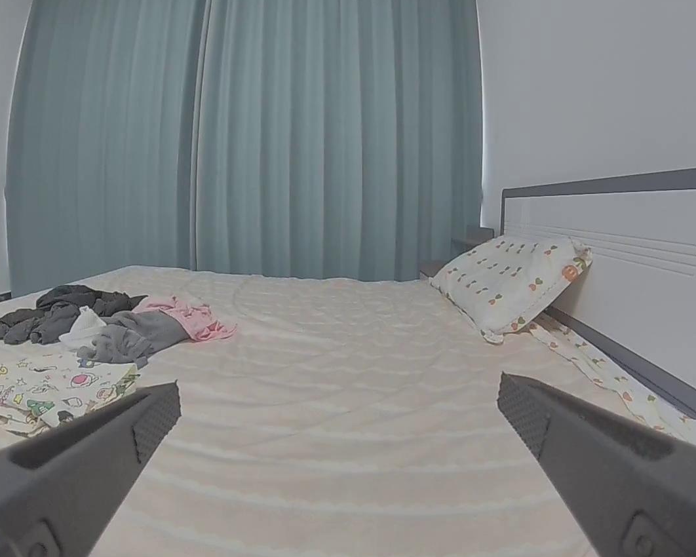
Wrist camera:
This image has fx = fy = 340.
Seen from the camera, the point at (547, 6) lies at a depth of 0.91 m.
The point at (497, 177) sits 1.61 m from the camera.
From where the picture was taken, the point at (430, 204) is about 1.89 m away.
